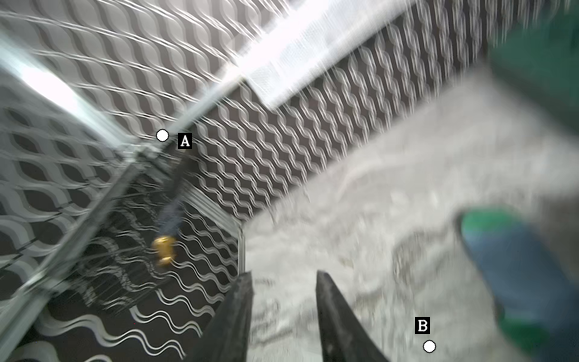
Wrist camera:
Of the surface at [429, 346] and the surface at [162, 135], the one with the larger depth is the surface at [162, 135].
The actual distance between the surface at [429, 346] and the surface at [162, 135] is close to 69.0 cm.
